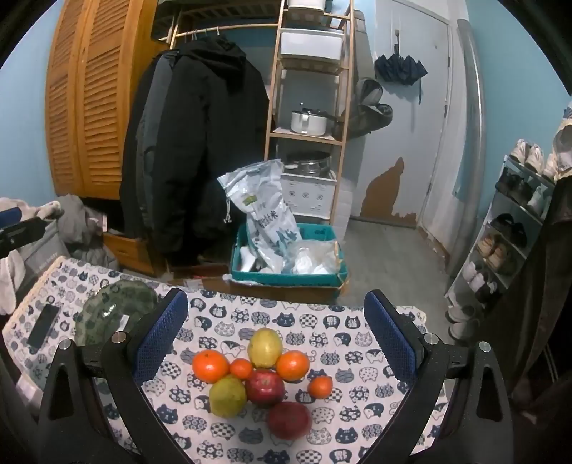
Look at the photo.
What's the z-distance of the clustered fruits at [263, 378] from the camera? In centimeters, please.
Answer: around 30.4 cm
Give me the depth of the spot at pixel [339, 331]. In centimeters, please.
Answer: around 44.2 cm
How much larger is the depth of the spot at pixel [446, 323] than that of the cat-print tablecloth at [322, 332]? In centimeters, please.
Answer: around 39.1 cm
